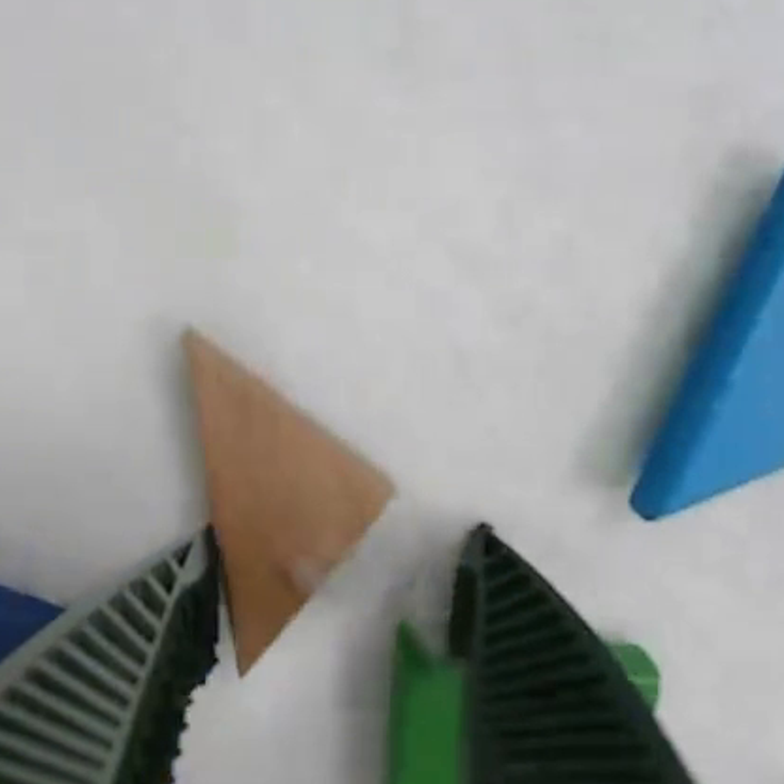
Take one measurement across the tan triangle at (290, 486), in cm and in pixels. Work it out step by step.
Physical span ≈ 2.5 cm
Endpoints: (208, 503), (379, 468)
Span in the image = √((379 − 208)² + (503 − 468)²) = 175 px
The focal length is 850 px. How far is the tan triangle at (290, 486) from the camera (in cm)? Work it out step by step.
Distance = focal length × physical span / span in the image = 850 × 2.5 / 175 = 12.1 cm
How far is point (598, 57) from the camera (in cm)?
10.7
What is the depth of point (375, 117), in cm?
11.1
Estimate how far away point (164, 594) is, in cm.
10.8
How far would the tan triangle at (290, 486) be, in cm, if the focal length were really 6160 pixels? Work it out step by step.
Distance = focal length × physical span / span in the image = 6160 × 2.5 / 175 = 88.0 cm
